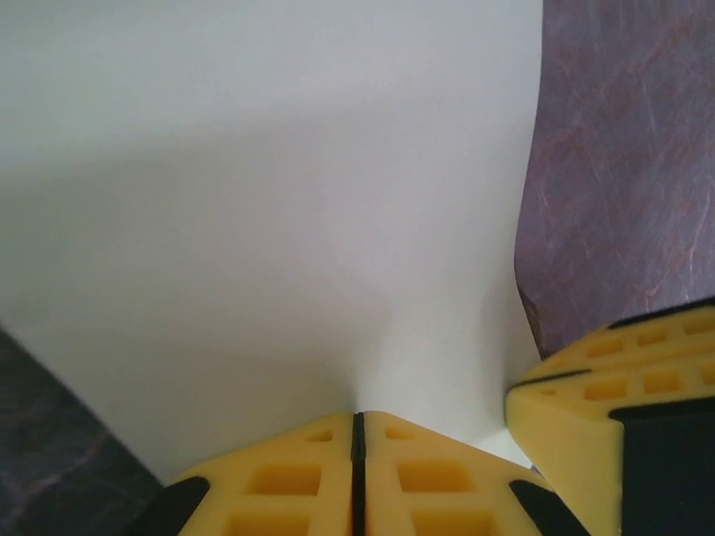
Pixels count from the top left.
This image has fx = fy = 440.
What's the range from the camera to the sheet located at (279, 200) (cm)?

Approximately 8.0 cm.

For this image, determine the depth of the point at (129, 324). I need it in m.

Roughly 0.068 m from the viewpoint.

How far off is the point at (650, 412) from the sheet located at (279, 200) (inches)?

Estimated: 3.4 in.

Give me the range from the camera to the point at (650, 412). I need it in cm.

Maybe 9.0 cm.

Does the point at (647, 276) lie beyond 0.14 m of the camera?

yes

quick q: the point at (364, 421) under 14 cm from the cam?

yes

